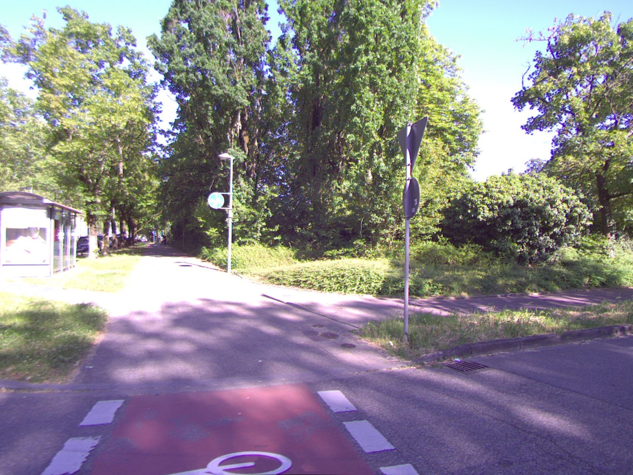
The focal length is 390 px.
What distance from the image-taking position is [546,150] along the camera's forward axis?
1763 cm

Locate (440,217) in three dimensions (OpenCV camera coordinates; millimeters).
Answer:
(4742, -745, 15111)

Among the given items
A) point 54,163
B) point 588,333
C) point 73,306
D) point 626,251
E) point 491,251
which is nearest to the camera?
point 588,333

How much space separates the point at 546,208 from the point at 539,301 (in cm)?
496

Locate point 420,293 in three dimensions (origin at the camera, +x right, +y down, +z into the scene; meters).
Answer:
(2.77, 1.44, 10.52)

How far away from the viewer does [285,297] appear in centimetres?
943

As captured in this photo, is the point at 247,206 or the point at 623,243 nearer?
the point at 623,243

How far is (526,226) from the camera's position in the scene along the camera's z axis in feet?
45.1

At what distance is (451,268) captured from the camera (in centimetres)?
1290

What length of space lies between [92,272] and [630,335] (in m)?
14.4

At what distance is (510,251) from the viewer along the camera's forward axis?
46.8 ft

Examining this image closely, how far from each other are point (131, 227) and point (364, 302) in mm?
62548

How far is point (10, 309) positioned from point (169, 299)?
9.63 feet

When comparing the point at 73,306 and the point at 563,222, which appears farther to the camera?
the point at 563,222

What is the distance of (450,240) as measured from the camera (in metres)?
15.9

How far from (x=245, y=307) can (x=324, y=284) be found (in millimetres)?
3366

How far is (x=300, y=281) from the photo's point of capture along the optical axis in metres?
11.5

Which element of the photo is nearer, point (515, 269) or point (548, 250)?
point (515, 269)

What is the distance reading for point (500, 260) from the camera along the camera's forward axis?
13684 mm

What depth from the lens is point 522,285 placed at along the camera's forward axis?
12.1 metres

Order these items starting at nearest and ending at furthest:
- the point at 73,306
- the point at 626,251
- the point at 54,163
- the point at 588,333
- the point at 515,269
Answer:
the point at 588,333
the point at 73,306
the point at 515,269
the point at 626,251
the point at 54,163

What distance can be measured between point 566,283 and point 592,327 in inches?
273

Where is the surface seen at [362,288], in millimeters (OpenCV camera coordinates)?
(1232, 1346, 10696)
